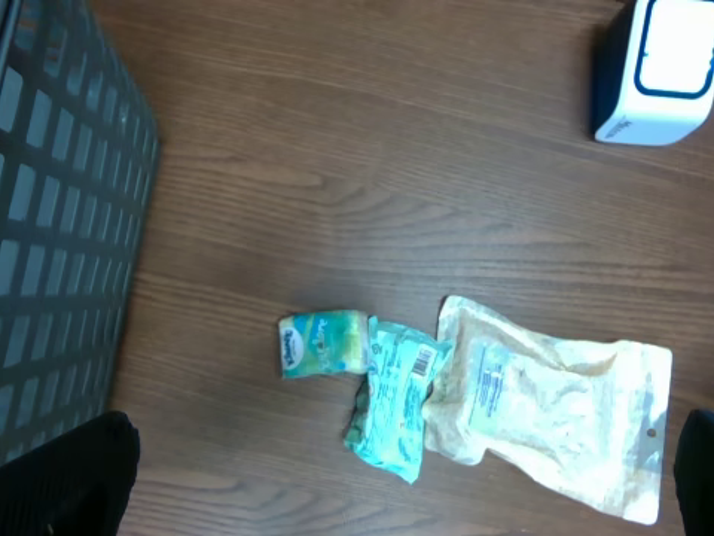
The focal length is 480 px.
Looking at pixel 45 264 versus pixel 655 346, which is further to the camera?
pixel 655 346

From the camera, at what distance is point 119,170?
0.366 metres

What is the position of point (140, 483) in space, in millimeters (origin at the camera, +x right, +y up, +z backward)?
(-190, -189, -437)

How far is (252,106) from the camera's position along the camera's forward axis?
0.459 m

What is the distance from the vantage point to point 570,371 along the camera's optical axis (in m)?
0.428

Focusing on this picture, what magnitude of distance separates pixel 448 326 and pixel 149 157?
0.988 feet

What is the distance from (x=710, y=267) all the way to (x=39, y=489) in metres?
0.561

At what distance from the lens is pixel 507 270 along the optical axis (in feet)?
1.493

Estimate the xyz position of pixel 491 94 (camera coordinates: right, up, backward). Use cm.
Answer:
(13.3, 17.0, -46.6)

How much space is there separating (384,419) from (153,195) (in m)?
0.287

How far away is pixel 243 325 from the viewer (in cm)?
44.6

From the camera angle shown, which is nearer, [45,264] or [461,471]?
[45,264]

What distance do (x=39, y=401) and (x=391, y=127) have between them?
350mm

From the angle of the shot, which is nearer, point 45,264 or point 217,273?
point 45,264

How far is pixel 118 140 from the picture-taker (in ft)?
1.161

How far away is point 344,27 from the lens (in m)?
0.466

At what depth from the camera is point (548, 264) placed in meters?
0.457

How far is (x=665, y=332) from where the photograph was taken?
455mm

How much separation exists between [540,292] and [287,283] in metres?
0.240

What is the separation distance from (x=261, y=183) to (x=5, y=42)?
0.812ft

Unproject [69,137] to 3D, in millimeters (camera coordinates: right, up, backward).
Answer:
(-164, 75, -288)
